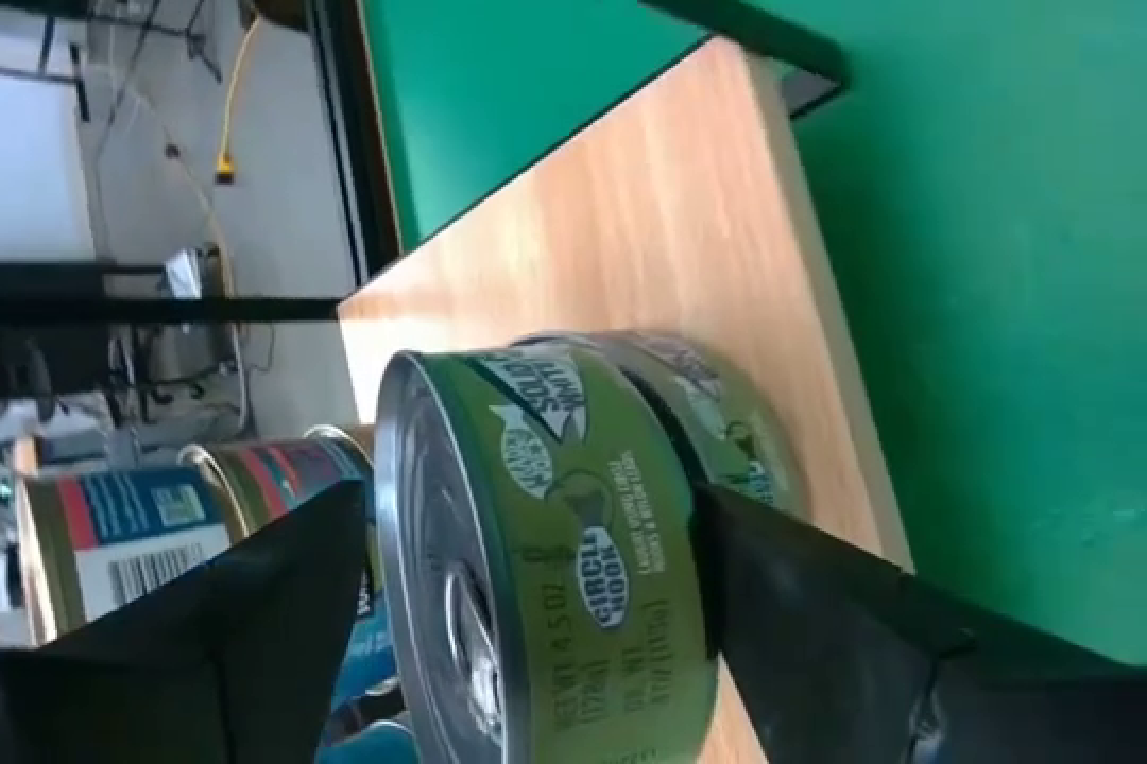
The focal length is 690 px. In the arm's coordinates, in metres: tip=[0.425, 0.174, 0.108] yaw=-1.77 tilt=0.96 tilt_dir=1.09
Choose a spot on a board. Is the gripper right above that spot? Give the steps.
Board: at (680, 234)
Going straight down, the gripper lands at: (537, 508)
Gap right in the image ≈ -0.023 m, after correcting for the viewing angle (in raw pixels, the point is right of the landing spot)
Gap up in the image ≈ 0.047 m
Image right, in the arm's axes = (cos(yaw), sin(yaw)) = (cos(-1.77), sin(-1.77)) = (-0.198, -0.980)
Image up, in the arm's axes = (-sin(yaw), cos(yaw)) = (0.980, -0.198)
Move = gap right × image right + gap up × image up = -0.023 × (-0.198, -0.980) + 0.047 × (0.980, -0.198) = (0.051, 0.013) m
Goal = tip + move = (0.425, 0.174) + (0.051, 0.013) = (0.476, 0.187) m
Length of the move = √(0.051² + 0.013²) = 0.053 m
Lined up (within 0.02 m)? 0.053 ≥ 0.02, so no
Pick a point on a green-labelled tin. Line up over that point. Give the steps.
Green-labelled tin: at (585, 574)
Going straight down, the gripper lands at: (537, 508)
Gap right in the image ≈ 0.013 m
Gap up in the image ≈ -0.007 m
Image right, in the arm's axes = (cos(yaw), sin(yaw)) = (cos(-1.77), sin(-1.77)) = (-0.198, -0.980)
Image up, in the arm's axes = (-sin(yaw), cos(yaw)) = (0.980, -0.198)
Move = gap right × image right + gap up × image up = 0.013 × (-0.198, -0.980) + (-0.007) × (0.980, -0.198) = (-0.009, -0.011) m
Goal = tip + move = (0.425, 0.174) + (-0.009, -0.011) = (0.416, 0.163) m
Length of the move = √((-0.009)² + (-0.011)²) = 0.014 m
Already lined up (within 0.02 m)? 0.014 < 0.02, so yes
